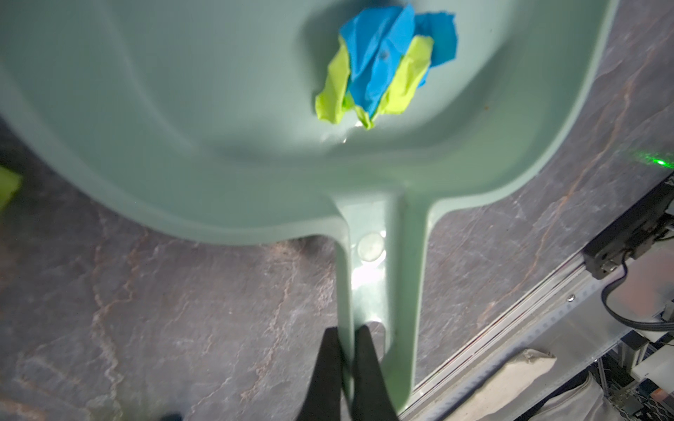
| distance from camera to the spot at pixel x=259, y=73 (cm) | 6.9 |
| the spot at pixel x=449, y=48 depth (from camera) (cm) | 6.8 |
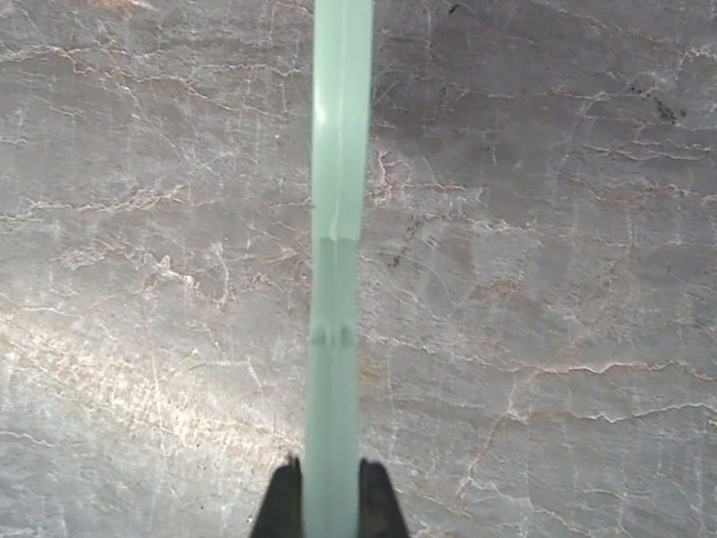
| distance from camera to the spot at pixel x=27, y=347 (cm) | 26.6 |
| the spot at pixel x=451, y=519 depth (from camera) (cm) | 28.6 |
